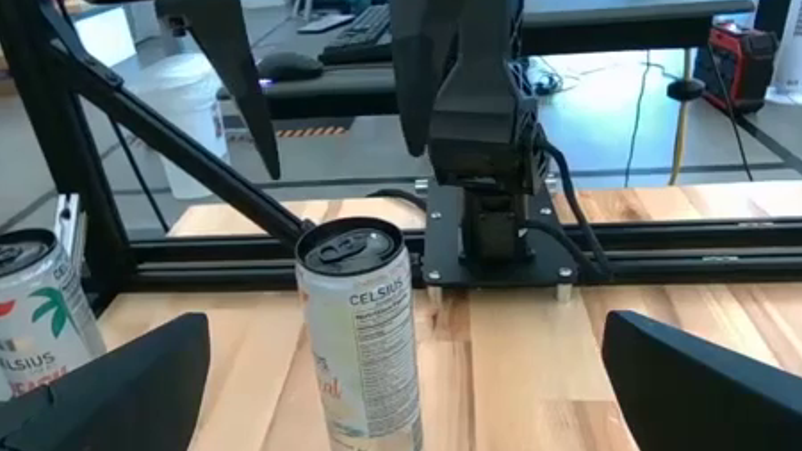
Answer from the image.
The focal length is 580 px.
> how far is the white can near 353,264 in front of gripper along the direction its pointing
I'd say 0.156 m.
> Does the direction the gripper faces take it within 0.027 m of the white can near 353,264?
no
